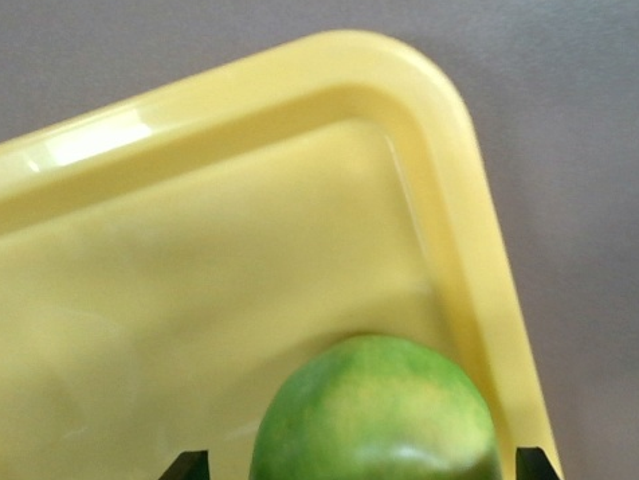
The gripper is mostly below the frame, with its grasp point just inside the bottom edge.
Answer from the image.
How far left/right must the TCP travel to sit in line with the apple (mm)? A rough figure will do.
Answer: 5 to the right
